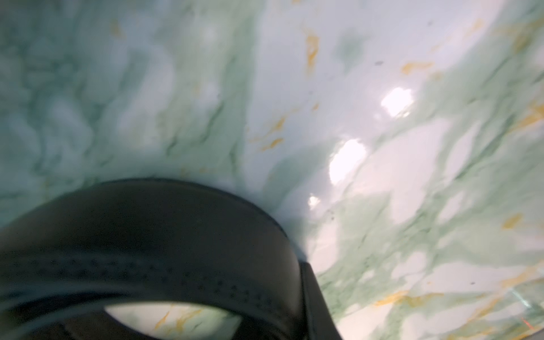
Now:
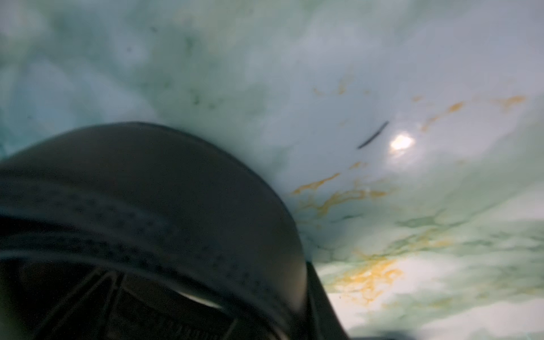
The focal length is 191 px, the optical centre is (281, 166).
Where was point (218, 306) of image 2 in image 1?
on the gripper
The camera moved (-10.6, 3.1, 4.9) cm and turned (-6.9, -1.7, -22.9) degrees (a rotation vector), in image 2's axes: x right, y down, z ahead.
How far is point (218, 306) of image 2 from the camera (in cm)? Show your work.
Same point in image 1: it moves with the camera, so can't triangulate
Depth by eye ~ 5.2 cm
